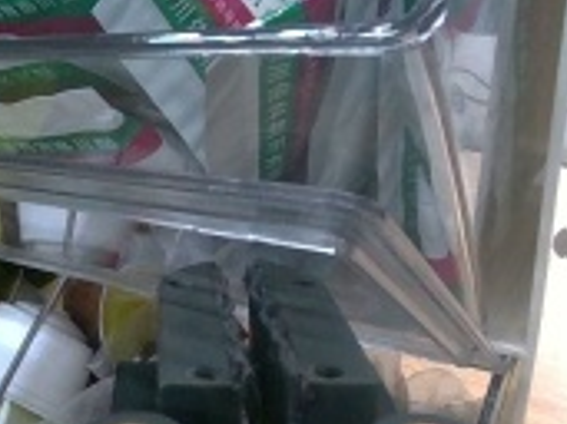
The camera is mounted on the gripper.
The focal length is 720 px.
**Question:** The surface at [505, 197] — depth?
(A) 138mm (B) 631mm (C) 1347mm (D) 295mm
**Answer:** (A) 138mm

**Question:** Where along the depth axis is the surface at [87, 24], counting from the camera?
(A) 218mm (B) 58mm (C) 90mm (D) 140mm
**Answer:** (D) 140mm

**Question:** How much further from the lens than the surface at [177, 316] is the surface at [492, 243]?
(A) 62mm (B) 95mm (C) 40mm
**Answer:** (C) 40mm

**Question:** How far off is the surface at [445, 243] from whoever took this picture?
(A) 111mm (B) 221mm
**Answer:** (A) 111mm

